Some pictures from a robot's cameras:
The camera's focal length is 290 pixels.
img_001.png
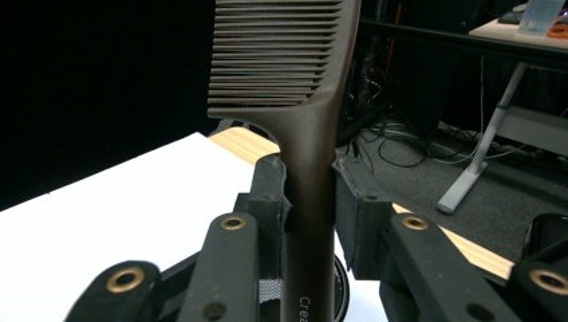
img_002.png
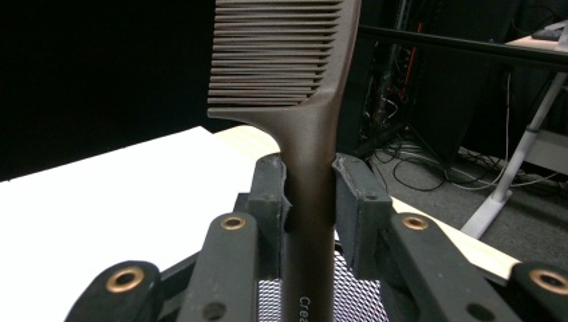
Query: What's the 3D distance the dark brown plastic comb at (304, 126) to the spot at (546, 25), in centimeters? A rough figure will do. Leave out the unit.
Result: 163
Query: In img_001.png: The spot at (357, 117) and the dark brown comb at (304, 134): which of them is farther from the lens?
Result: spot at (357, 117)
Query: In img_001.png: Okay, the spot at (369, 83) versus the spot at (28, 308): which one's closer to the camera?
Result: spot at (28, 308)
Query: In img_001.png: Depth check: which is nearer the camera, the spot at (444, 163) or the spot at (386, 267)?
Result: spot at (386, 267)
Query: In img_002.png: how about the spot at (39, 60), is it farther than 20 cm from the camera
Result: Yes
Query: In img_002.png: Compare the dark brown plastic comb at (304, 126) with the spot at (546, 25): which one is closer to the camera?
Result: dark brown plastic comb at (304, 126)
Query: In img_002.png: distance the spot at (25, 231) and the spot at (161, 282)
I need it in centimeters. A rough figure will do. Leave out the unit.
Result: 30
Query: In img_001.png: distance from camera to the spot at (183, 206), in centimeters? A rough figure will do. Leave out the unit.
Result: 39
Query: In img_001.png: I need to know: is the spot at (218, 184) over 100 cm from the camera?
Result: No
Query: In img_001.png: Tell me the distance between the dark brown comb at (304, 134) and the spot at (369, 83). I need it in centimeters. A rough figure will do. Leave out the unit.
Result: 184
